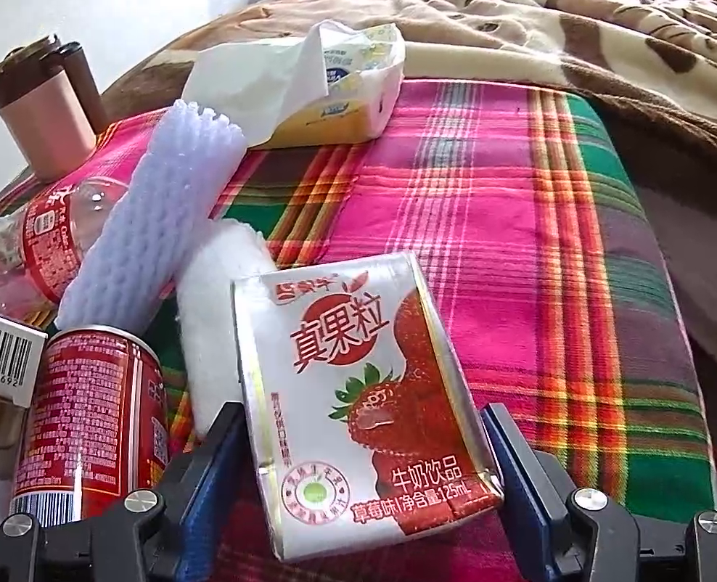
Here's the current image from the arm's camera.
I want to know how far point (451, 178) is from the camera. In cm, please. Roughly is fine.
Roughly 23 cm from the viewpoint.
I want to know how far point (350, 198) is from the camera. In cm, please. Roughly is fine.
Roughly 23 cm from the viewpoint.
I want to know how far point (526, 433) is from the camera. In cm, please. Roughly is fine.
Roughly 13 cm from the viewpoint.
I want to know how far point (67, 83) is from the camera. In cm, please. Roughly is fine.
Roughly 32 cm from the viewpoint.
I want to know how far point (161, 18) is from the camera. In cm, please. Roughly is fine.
Roughly 133 cm from the viewpoint.
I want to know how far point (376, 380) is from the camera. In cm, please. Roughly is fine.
Roughly 10 cm from the viewpoint.
